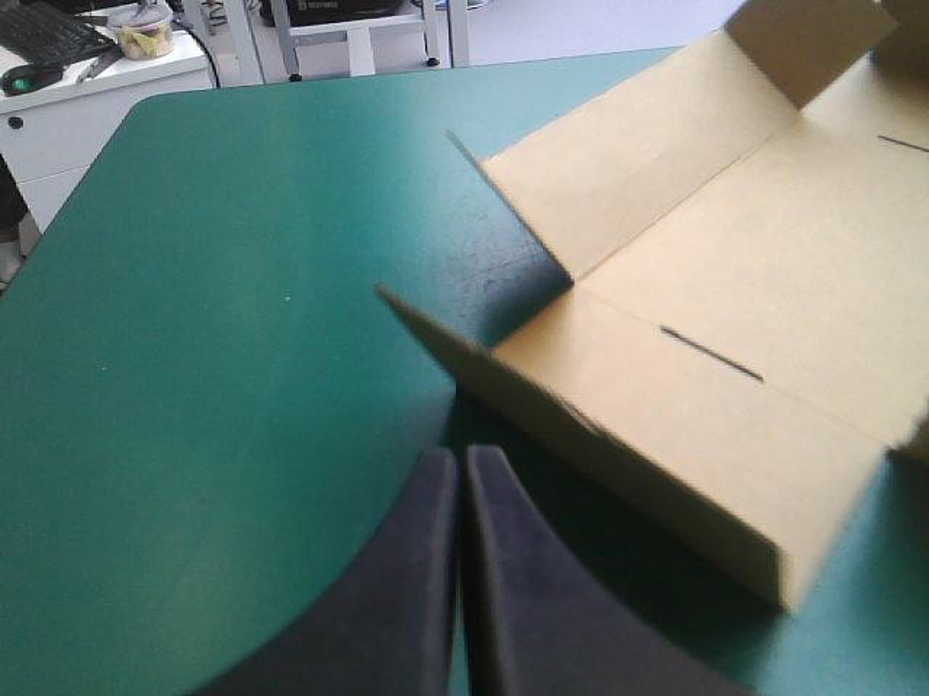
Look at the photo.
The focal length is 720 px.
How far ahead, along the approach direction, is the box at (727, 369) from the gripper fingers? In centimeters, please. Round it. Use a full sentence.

The remaining forward travel before the fingers are even with the box at (727, 369) is 23 centimetres.

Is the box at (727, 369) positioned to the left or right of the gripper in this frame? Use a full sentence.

Relative to the gripper, the box at (727, 369) is on the right.

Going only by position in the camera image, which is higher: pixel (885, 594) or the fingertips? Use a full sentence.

The fingertips are higher in the camera image.

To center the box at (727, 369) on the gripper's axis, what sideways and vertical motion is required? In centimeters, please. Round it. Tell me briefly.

It's 14 centimetres right and 8 centimetres down.

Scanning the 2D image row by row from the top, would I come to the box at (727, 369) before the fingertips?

Yes.

